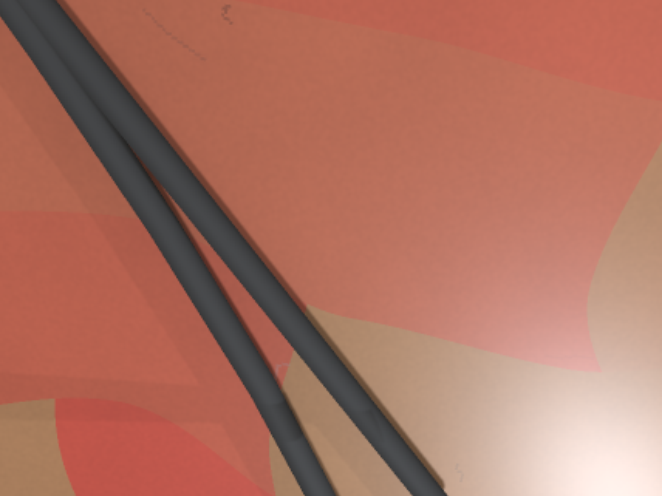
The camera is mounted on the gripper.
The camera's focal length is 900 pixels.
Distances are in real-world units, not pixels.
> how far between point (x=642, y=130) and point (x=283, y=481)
approx 0.064m
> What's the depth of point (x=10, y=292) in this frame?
Its depth is about 0.112m.
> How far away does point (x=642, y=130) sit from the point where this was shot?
0.102m or so.
